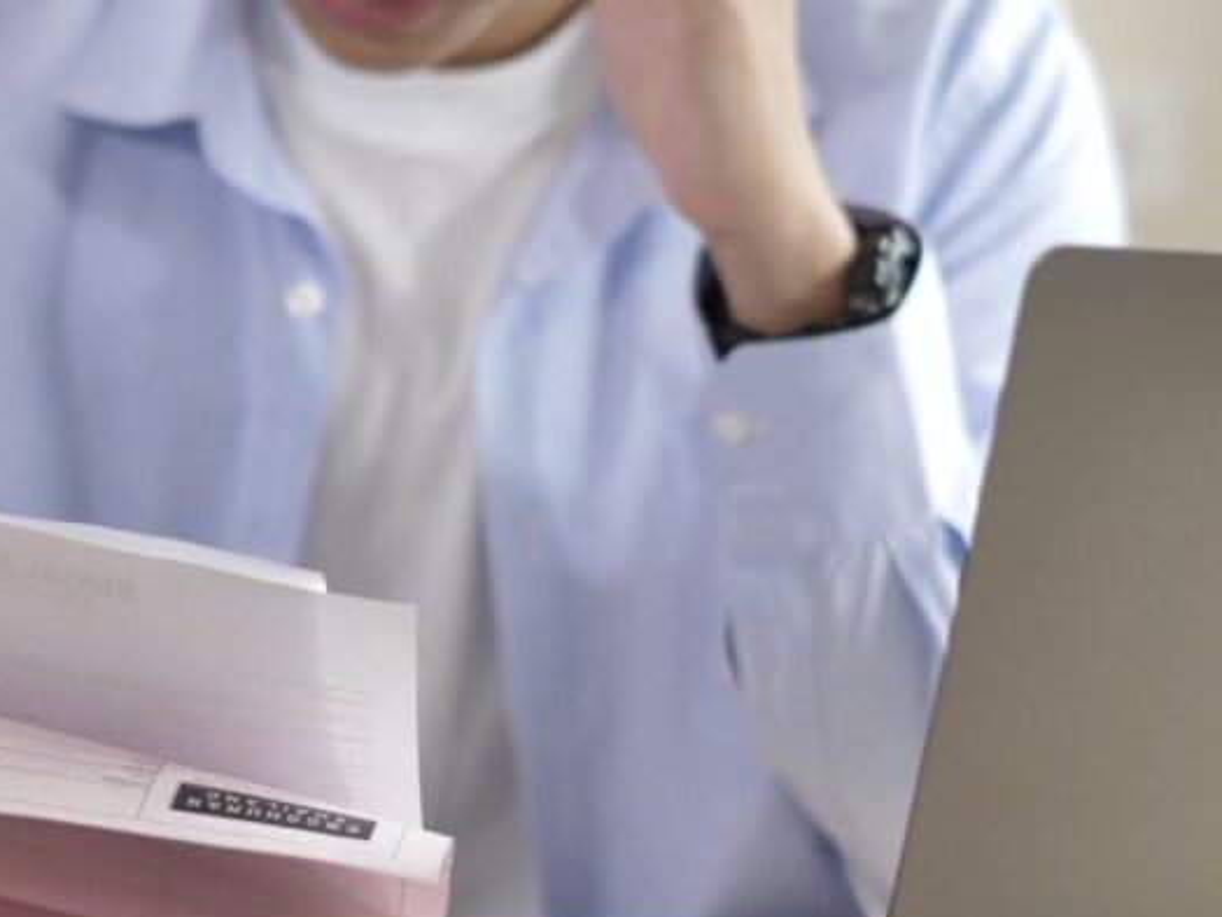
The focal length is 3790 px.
Let me know the length of the black wristwatch. Answer in cm. Return JSON.
=> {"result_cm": 6.8}
Find the depth of the black wristwatch. Answer in cm. Return JSON.
=> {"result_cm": 112.7}
